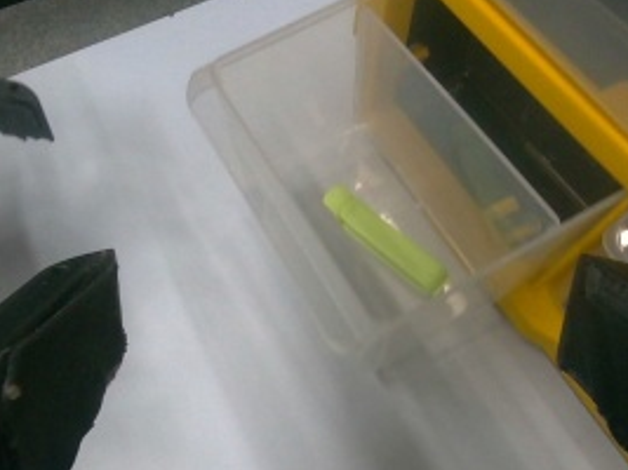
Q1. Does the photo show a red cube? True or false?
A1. False.

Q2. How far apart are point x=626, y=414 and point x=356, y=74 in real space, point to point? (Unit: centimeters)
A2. 18.4 centimetres.

